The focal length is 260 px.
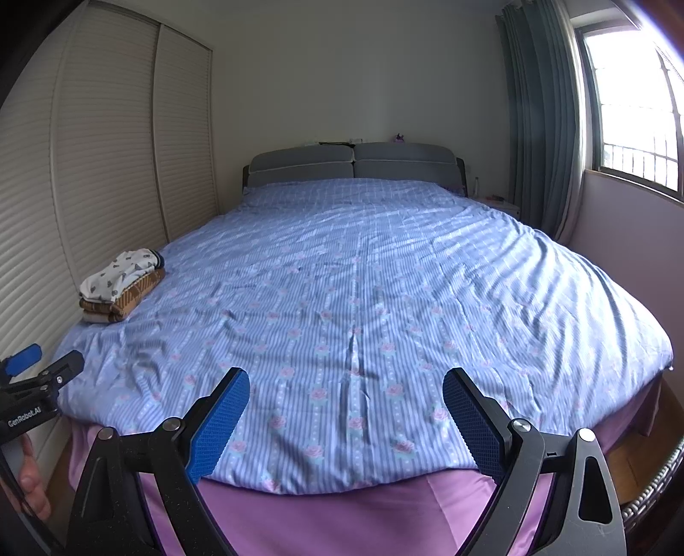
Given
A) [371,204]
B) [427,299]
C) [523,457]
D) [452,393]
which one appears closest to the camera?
[523,457]

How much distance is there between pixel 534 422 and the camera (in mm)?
193

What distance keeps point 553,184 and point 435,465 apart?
2.20 metres

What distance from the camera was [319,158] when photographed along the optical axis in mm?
1960

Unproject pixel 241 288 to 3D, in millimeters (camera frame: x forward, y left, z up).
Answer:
(467, 196, 11)

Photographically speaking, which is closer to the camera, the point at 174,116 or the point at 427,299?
the point at 427,299

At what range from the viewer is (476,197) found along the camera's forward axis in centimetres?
228.3

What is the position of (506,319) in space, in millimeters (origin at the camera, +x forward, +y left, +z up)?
(347, -243, -39)

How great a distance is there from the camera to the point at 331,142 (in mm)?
2068

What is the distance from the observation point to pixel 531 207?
5.940 ft

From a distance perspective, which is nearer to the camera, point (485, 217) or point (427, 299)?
point (427, 299)

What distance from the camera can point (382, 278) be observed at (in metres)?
0.47

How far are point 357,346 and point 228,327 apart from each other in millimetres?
197

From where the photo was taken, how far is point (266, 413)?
0.24 metres

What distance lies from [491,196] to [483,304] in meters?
2.49

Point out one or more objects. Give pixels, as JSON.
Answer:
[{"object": "window", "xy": [633, 106]}]

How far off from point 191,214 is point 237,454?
2.25 meters

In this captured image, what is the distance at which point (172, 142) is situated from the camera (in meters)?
1.45
